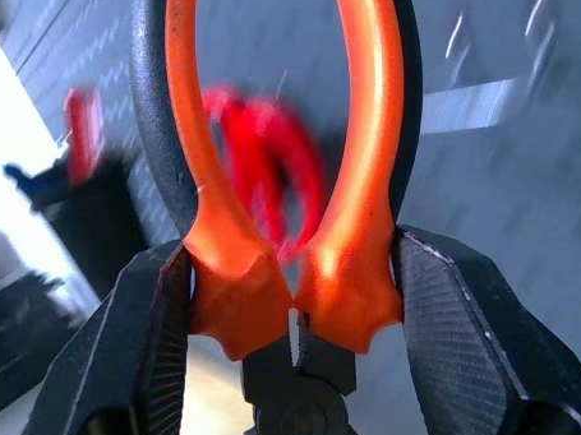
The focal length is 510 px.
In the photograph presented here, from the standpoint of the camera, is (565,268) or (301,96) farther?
(301,96)

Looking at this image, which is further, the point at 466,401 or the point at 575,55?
the point at 575,55

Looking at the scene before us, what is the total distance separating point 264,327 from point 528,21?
0.473 ft

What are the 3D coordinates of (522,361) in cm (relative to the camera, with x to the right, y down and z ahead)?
(2.8, 1.8, 6.4)

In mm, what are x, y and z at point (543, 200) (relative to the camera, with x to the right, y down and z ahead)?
(99, -7, 207)

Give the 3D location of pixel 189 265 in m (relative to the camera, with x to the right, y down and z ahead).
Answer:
(-0.018, 0.009, 0.088)

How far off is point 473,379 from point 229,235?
43mm

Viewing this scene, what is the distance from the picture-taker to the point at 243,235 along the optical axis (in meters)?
0.09

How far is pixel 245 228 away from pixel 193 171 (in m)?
0.01

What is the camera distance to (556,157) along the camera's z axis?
0.19 m

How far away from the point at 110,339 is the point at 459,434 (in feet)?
0.17

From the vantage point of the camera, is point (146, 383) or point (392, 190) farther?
point (392, 190)

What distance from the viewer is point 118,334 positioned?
65 millimetres

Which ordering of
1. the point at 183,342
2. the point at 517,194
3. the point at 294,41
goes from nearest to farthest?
the point at 183,342
the point at 517,194
the point at 294,41

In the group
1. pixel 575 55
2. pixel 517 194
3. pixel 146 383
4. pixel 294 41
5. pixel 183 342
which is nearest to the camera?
pixel 146 383

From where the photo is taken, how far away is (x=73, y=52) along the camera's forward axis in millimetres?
405

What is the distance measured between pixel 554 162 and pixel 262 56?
149 mm

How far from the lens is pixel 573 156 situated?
189mm

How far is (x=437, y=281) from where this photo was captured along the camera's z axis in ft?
0.26

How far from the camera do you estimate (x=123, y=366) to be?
61 millimetres

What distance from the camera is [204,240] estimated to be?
8.6cm

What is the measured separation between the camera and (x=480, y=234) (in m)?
0.24

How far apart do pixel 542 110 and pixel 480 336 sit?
145 mm
